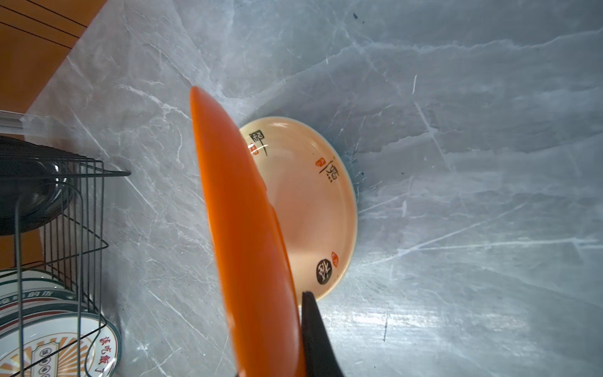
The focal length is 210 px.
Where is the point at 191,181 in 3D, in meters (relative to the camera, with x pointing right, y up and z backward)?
(-0.127, 0.002, -0.261)

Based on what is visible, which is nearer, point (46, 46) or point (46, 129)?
point (46, 46)

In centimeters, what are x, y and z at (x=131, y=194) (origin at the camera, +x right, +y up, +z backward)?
(-24.9, -1.8, -32.3)

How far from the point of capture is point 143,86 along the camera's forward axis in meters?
0.30

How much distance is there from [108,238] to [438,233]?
477mm

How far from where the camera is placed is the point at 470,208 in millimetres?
139

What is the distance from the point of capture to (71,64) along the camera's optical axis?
0.40m

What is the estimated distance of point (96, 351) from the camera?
34.2cm

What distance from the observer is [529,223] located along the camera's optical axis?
127mm

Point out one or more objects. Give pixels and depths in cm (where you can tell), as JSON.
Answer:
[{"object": "cream plate", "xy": [313, 209], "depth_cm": 18.0}, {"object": "worktop", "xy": [457, 130], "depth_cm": 14.0}, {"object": "orange plate", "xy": [241, 228]}]

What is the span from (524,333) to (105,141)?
1.740 ft

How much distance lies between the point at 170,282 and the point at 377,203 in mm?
290

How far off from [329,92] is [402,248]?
13.0 centimetres

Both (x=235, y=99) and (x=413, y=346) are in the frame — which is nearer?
(x=413, y=346)

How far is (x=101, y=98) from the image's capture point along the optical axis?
1.154 feet

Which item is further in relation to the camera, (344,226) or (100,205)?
(100,205)

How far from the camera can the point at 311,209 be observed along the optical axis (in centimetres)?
18.2

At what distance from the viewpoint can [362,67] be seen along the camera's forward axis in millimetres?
166
